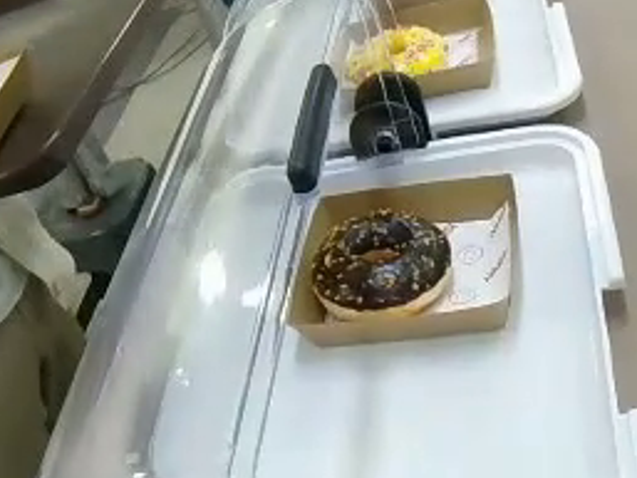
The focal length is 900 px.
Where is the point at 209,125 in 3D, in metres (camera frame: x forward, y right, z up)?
(0.464, -0.057, 0.060)

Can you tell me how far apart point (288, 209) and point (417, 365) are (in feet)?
0.661

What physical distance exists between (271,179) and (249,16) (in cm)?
21.7

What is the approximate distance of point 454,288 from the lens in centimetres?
57.6

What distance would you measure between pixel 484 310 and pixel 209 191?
20.1 centimetres

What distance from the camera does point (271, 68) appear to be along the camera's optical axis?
1.575 ft

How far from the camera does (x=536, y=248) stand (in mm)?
585

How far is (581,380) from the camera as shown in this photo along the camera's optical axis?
494 mm

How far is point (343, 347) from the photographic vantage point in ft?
1.855

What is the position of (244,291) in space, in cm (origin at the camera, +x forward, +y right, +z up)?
(34.3, -2.8, -2.0)

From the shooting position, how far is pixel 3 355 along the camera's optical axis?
0.858 meters

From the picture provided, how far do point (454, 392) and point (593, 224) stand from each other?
14.9 centimetres

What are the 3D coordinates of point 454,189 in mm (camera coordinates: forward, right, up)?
(626, 95, 36)

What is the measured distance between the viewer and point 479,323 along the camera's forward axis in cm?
53.6

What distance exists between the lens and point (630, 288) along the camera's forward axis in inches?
21.43

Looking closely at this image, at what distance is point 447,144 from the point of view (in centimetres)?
67.1

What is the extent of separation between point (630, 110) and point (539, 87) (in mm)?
79
